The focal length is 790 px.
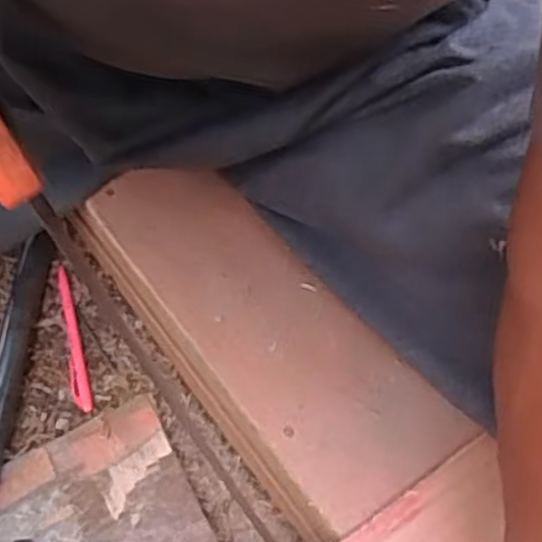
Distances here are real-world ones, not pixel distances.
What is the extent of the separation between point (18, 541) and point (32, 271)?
229 mm

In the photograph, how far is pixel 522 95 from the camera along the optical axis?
0.412 meters

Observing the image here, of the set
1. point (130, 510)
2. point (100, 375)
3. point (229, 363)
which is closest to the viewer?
point (229, 363)

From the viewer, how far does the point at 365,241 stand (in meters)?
0.461

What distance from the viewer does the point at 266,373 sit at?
0.529 meters

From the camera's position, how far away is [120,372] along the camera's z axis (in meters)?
0.663

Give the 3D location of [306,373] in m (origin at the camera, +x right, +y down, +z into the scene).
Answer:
(0.024, 0.069, 0.530)

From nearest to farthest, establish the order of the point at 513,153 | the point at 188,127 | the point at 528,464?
the point at 528,464 → the point at 513,153 → the point at 188,127

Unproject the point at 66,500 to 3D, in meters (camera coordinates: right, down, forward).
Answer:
(-0.159, 0.179, 0.603)

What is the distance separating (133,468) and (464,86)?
38.8 cm

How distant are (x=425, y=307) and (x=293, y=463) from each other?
13.5 cm

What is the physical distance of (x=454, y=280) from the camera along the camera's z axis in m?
0.442

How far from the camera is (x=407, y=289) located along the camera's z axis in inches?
18.14

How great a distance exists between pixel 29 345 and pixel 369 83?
381mm

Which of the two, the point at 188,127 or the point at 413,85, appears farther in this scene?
the point at 188,127

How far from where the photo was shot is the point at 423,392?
523 mm

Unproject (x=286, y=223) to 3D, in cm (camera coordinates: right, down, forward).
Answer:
(0.9, -3.0, 50.2)

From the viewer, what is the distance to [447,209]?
1.395ft

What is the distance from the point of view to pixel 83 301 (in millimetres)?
686

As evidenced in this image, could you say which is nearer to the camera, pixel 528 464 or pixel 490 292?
pixel 528 464

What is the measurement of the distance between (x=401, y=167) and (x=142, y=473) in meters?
0.335

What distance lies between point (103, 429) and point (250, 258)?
0.656 ft

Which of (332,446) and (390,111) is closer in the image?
(390,111)
